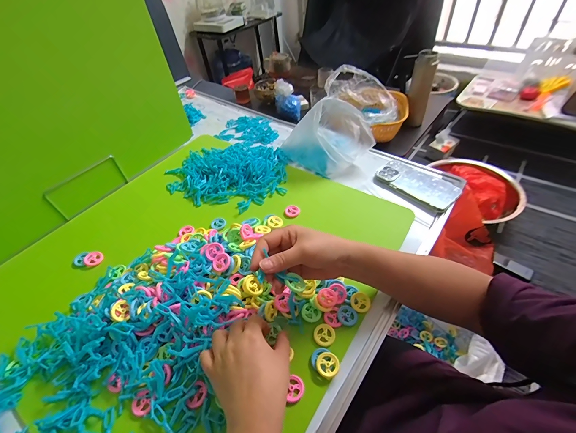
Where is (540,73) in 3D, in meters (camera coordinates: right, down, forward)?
(1.149, -0.649, 1.264)

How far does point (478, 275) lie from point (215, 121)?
752mm

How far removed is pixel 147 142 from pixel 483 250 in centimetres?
102.9

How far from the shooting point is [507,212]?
104.3cm

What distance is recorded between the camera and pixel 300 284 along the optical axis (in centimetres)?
35.0

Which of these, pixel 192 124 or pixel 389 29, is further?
pixel 389 29

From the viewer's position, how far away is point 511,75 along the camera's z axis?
4.289 ft

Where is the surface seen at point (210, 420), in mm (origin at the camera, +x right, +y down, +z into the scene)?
(-91, 239, 325)

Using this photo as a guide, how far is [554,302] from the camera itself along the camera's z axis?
0.314 m

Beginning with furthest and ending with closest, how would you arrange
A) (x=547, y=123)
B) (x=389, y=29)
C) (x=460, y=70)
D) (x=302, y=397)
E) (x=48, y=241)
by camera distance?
1. (x=460, y=70)
2. (x=389, y=29)
3. (x=547, y=123)
4. (x=48, y=241)
5. (x=302, y=397)

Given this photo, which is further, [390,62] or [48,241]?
[390,62]

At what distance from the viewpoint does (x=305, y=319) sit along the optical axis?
40.6 cm

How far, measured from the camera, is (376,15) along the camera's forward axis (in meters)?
1.301

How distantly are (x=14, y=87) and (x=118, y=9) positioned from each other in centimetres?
26.9

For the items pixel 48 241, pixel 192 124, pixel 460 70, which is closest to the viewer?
pixel 48 241

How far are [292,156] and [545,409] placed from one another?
1.860 ft

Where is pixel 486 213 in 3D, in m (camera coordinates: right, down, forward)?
(0.750, -0.010, 1.048)

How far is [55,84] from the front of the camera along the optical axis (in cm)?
60.1

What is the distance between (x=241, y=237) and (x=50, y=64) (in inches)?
22.08

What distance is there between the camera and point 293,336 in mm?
393

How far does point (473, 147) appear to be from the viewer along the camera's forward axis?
4.525ft

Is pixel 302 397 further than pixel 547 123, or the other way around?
pixel 547 123

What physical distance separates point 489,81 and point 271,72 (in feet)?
3.371
